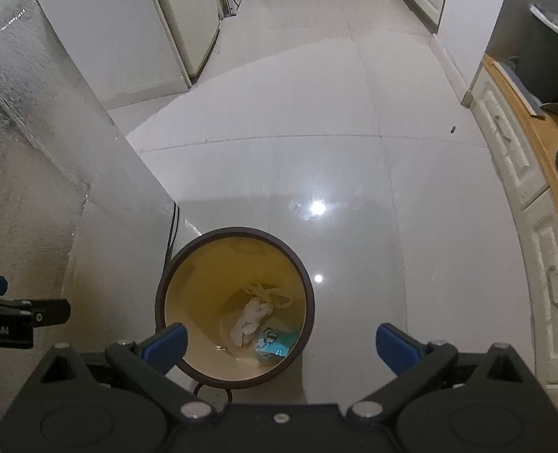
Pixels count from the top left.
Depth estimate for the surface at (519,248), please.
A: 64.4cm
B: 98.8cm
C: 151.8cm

A: 64.4cm

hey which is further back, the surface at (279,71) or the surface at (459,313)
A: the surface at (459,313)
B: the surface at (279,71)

B: the surface at (279,71)

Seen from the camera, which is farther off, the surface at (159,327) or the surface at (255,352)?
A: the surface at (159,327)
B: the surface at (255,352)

B: the surface at (255,352)

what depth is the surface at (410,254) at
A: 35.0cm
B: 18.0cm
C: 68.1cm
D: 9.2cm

C: 68.1cm

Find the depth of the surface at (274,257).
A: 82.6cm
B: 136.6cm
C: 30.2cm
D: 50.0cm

D: 50.0cm

